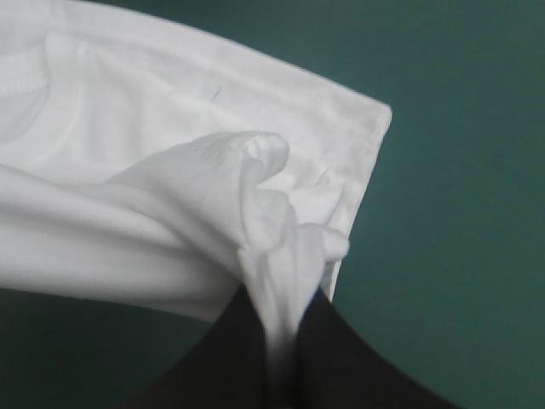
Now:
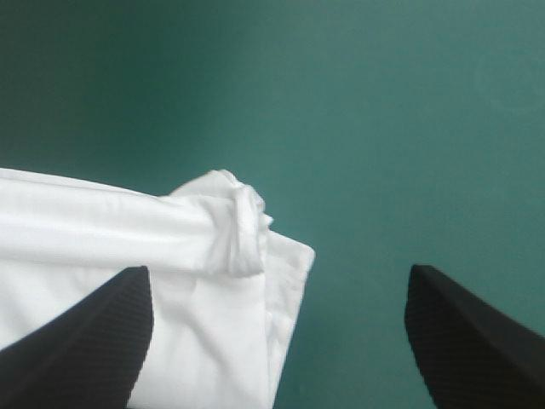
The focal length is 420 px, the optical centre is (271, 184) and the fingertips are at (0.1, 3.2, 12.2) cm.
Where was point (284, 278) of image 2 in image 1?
[357, 141]
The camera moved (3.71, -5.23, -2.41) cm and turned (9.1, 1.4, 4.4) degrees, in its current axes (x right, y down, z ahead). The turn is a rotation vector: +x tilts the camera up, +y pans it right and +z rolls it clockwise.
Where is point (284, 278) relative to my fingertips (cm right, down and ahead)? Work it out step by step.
Same point in image 1: (357, 141)
Lens distortion: small
Corrected for the turn = (357, 141) rotated by (-9.1, -1.4, -4.4) degrees = (345, 202)
Parallax in y = 202 - 278 = -76 px
Pixels from centre = 202 - 184 = 18 px
Depth = (focal length × move down - pixels from centre × move ahead) / parallax = (420 × (-5.23) - 18 × (-2.41)) / (-76) = (-2196.6 - (-43.38)) / (-76) = -2153.22 / (-76) = 28.3 cm
Right of the camera = (x - centre x) × depth / focal length = (284 - 271) × 28.3 / 420 = 0.9 cm
Down from the camera = (y - centre y) × depth / focal length = (278 - 184) × 28.3 / 420 = 6.3 cm
From the fingertips = (right, down, depth) - fingertips = (0.9, 6.3, 28.3) - (0.1, 3.2, 12.2) = (0.8, 3.1, 16.1) cm
Between the fingers? no
